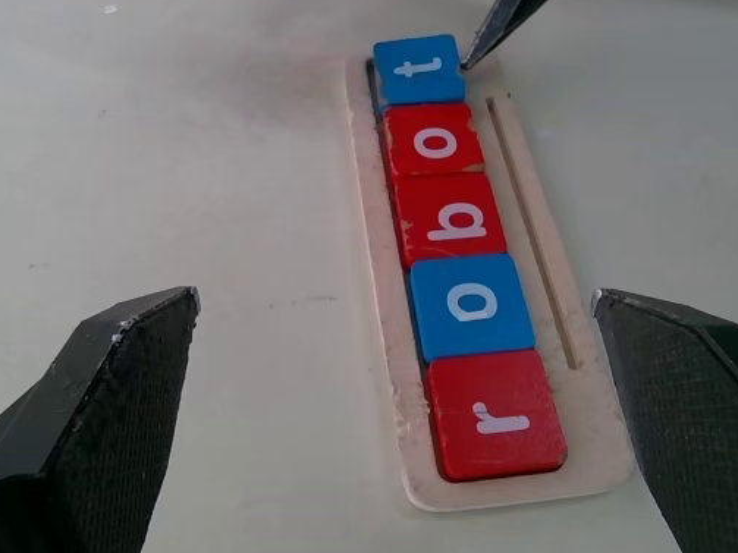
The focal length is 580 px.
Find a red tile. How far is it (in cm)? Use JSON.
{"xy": [496, 423], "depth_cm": 14.7}
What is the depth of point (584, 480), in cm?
14.8
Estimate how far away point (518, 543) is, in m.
0.140
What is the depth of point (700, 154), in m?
0.204
